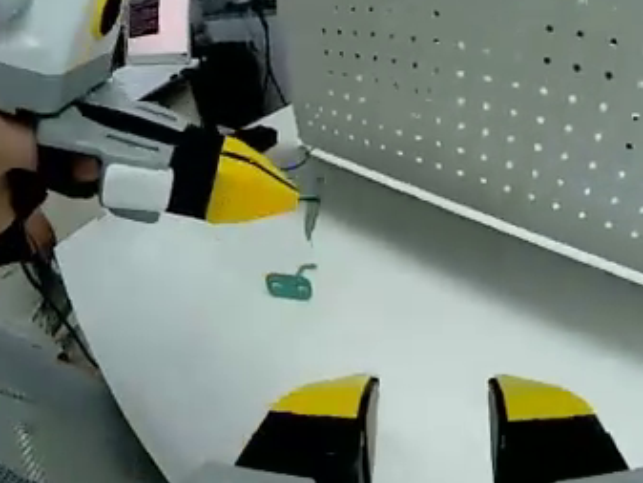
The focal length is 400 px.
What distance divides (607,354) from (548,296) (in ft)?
0.246

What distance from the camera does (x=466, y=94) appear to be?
31.9 cm

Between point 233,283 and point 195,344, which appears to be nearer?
point 195,344

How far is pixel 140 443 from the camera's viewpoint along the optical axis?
0.920ft

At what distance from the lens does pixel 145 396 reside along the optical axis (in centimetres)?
31.0

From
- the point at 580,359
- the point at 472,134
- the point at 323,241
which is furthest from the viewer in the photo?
the point at 323,241

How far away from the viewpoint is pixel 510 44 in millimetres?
259

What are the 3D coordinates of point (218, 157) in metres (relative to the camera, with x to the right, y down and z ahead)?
(-0.048, -0.036, 0.177)

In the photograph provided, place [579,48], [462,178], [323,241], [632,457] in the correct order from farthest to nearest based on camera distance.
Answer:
[323,241] → [462,178] → [579,48] → [632,457]

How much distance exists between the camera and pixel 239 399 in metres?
0.296

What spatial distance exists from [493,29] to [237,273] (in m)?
0.326

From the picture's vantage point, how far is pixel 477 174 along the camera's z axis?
0.361 m

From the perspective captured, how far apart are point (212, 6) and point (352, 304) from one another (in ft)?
11.350

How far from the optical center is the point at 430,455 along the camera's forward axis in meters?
0.233

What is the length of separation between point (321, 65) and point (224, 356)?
333mm

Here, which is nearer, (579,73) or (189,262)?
(579,73)

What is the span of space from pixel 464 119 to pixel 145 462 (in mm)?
406

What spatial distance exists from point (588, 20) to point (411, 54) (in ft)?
0.566

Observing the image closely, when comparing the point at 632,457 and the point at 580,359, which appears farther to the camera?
the point at 580,359

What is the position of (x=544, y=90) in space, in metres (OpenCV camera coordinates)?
(0.169, -0.116, 0.261)

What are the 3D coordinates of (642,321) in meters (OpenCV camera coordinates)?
(0.254, 0.077, 0.250)

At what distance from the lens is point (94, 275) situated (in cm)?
44.8

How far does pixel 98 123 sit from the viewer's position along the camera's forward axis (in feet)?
0.503
